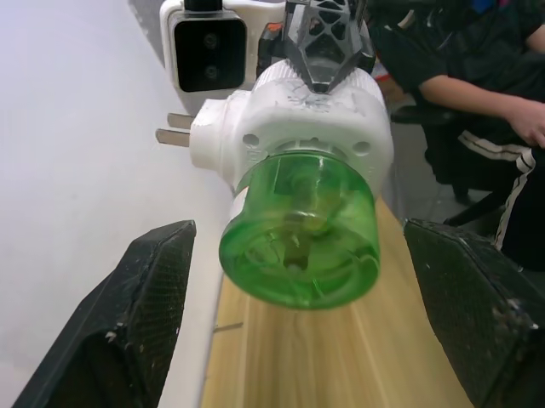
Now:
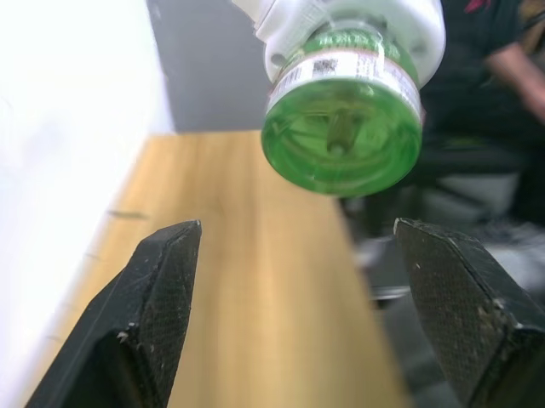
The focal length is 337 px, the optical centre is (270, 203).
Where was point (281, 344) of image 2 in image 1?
out of view
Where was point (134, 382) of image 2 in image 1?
on the gripper
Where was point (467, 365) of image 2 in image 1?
on the gripper
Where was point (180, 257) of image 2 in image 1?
on the gripper
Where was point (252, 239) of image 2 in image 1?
[333, 329]
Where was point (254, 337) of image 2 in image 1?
out of view
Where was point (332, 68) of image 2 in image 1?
moved
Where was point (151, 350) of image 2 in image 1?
on the gripper
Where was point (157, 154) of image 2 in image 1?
hidden
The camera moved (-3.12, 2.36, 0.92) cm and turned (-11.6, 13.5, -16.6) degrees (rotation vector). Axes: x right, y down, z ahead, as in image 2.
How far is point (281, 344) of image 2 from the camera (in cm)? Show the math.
Match in image 1: out of view, so can't triangulate
Depth ≈ 28.2 cm
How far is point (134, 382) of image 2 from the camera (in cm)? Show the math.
Match in image 1: it moves with the camera, so can't triangulate
Depth ≈ 6.1 cm
